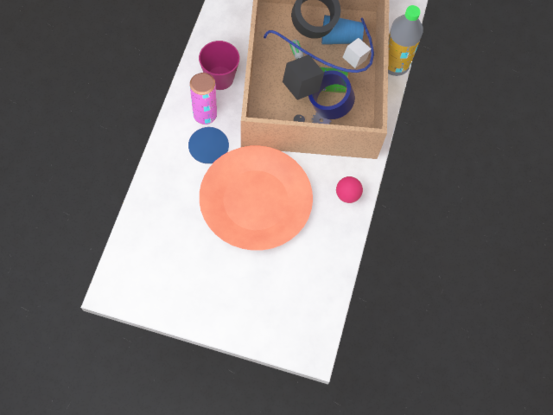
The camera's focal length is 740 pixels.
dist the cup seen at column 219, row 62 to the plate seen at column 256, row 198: 0.3 m
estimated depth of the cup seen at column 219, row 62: 1.7 m
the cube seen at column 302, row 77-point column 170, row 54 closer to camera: The cube seen at column 302, row 77
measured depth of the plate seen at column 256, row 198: 1.6 m
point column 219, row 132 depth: 1.6 m
